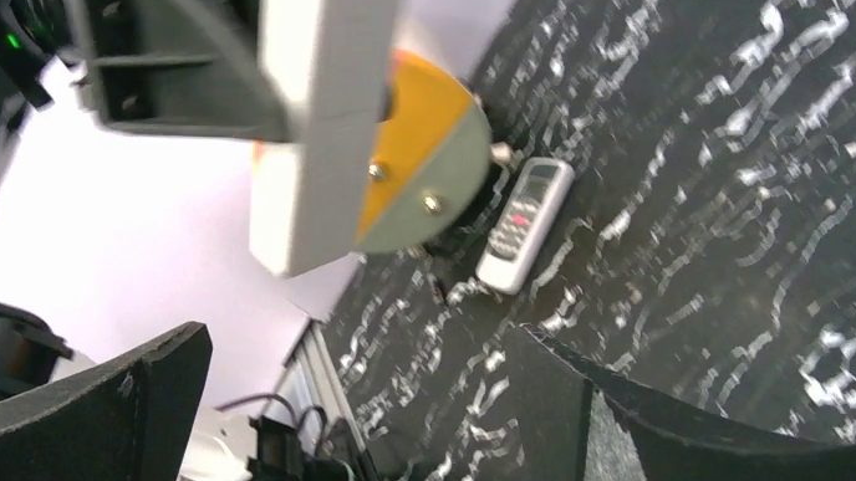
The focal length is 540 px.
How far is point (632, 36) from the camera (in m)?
0.509
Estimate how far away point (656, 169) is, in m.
0.430
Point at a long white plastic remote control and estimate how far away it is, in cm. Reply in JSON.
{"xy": [545, 180], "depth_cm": 51.0}
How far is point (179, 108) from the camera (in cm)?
17.7
